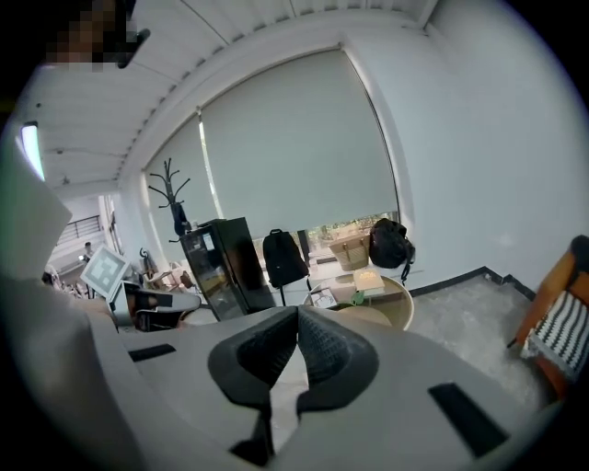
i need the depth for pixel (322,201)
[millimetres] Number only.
1234
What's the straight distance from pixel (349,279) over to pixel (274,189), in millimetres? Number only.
1029
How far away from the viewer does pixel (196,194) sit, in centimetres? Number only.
152.1
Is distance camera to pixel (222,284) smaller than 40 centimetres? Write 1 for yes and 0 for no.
0
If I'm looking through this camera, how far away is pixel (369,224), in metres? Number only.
1.396
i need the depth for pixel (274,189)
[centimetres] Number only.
130.5
